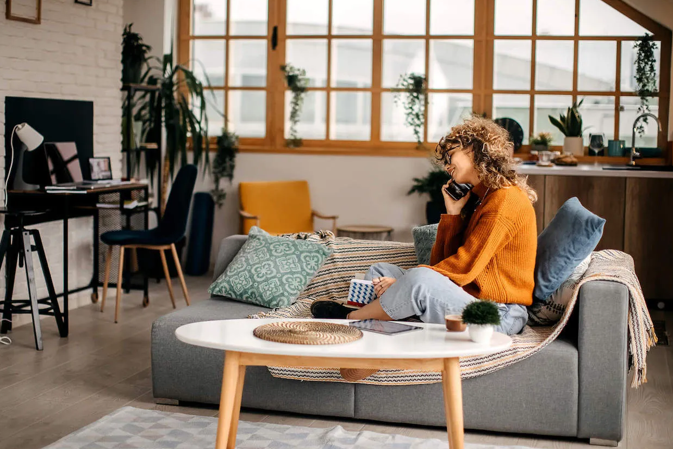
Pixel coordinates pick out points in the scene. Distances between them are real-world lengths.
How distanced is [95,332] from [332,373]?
2.15 metres

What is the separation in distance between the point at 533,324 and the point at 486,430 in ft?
1.66

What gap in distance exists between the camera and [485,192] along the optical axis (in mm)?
3455

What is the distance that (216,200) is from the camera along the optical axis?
7.28m

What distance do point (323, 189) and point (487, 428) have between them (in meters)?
4.06

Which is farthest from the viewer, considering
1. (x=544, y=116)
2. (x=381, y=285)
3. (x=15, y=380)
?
(x=544, y=116)

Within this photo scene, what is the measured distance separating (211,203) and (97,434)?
13.6ft

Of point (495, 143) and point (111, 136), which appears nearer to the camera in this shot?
point (495, 143)

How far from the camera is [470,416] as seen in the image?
3.31m

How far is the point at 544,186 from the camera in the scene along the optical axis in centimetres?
613

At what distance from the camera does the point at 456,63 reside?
6971 millimetres

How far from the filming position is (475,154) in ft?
11.3

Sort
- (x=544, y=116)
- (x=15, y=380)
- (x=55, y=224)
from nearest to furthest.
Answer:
(x=15, y=380)
(x=55, y=224)
(x=544, y=116)

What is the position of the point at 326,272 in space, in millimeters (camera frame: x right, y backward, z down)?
(-45, -4018, 230)

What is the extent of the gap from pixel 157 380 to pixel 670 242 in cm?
394

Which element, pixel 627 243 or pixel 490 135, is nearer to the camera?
pixel 490 135

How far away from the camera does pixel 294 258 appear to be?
13.2 ft

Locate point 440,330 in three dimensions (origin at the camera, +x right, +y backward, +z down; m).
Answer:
(0.35, -2.87, 0.36)

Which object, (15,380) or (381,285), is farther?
(15,380)

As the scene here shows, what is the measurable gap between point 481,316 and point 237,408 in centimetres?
97

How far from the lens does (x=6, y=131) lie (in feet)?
16.4

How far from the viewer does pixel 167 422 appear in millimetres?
3378

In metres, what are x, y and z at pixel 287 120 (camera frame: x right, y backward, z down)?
(-0.42, -7.26, -0.90)
